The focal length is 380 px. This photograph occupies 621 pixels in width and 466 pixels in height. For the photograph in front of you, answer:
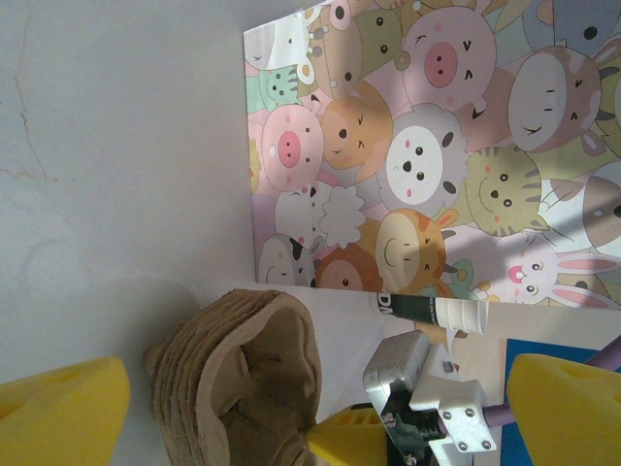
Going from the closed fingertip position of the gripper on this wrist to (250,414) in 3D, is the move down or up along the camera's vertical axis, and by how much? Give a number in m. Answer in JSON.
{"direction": "down", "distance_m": 0.084}

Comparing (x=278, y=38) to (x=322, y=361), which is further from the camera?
(x=322, y=361)

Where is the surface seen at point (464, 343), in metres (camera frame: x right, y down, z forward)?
(0.378, 0.273, 0.936)

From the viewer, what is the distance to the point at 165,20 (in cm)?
24.6

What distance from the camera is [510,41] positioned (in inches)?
8.27

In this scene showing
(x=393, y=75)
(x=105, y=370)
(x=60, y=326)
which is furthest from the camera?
(x=393, y=75)

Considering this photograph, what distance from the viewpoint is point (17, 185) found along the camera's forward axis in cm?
17.7

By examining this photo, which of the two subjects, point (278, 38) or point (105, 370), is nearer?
point (105, 370)

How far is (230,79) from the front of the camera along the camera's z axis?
0.976ft

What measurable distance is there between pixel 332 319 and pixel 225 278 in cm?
18.2

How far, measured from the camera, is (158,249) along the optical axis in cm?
24.3

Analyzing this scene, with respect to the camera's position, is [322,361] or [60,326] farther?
[322,361]

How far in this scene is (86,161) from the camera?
0.204m

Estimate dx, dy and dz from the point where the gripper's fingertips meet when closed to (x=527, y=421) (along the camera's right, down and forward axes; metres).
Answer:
(0.048, 0.008, -0.008)

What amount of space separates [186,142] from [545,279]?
23.8 centimetres

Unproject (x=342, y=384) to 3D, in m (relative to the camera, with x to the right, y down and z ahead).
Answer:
(0.037, 0.182, 0.455)

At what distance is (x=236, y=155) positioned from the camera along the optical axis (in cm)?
30.4

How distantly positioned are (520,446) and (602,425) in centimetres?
91.0

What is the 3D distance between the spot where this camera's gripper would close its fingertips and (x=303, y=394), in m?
0.187

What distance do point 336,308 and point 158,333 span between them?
0.785ft

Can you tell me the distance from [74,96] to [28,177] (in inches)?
1.95

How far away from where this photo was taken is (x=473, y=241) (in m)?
0.229

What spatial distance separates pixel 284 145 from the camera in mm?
303

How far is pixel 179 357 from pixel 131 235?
0.270 ft

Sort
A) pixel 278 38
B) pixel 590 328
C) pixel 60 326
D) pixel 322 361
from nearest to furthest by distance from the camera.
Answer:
pixel 60 326 → pixel 278 38 → pixel 322 361 → pixel 590 328

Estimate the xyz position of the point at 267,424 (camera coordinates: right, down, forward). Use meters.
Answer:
(-0.028, 0.123, 0.244)

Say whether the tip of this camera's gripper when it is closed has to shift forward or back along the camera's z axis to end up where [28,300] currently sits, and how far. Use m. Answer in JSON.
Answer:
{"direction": "forward", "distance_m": 0.088}
